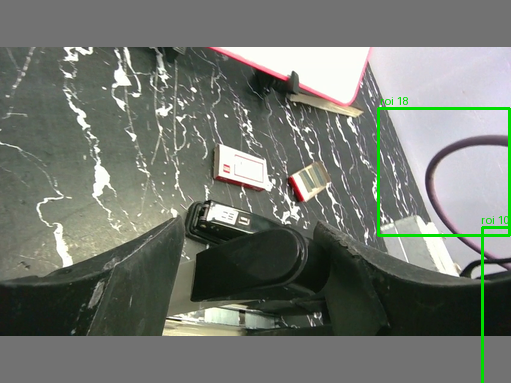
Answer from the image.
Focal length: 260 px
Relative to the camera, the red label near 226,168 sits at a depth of 29.0 cm.
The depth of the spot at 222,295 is 11.5 cm.
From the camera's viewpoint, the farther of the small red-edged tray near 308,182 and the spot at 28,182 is the small red-edged tray near 308,182.
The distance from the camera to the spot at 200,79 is 32.0 cm.
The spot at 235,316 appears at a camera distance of 22.8 cm.
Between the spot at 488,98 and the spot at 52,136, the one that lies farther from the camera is the spot at 488,98.
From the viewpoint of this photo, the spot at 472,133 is 61.5 cm away.
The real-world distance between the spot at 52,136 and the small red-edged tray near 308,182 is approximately 30.1 cm.
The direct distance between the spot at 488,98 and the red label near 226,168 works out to 67.0 cm.
